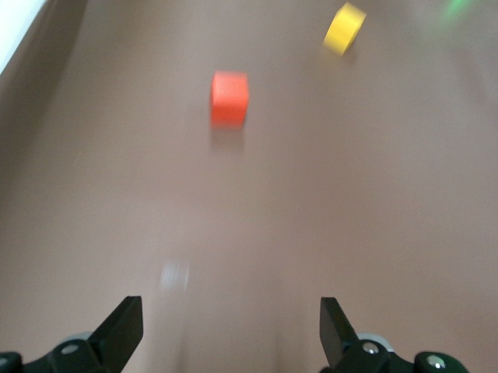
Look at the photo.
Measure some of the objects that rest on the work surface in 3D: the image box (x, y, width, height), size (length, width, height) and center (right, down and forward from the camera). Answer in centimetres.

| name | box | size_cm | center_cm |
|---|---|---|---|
| red cube | [211, 71, 38, 57] | [6.0, 5.2, 5.0] | [-3.2, -12.7, 44.9] |

